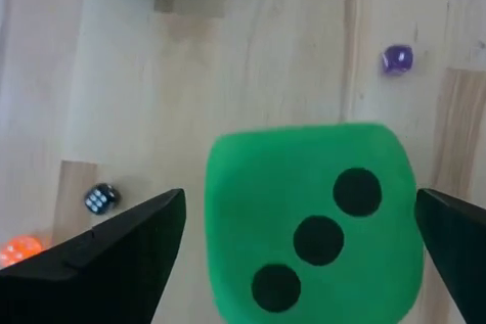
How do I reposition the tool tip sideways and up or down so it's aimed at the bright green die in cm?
Slide 0.5 cm right and 1.6 cm down.
